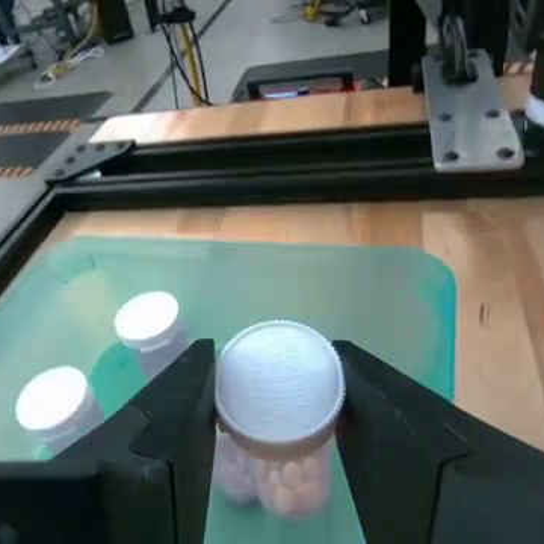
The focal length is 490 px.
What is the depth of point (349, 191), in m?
0.323
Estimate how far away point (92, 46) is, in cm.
384.0
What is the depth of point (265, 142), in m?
0.381
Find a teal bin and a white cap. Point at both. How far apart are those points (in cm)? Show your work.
Teal bin: at (370, 295), depth ≈ 20.3 cm
White cap: at (280, 383), depth ≈ 9.5 cm
Gap in the image plane ≈ 5.0 cm
Depth gap = 20.3 - 9.5 = 10.8 cm
Straight-line distance = √(gap in the image plane² + depth gap²) = √(5.0² + 10.8²) = 11.9 cm
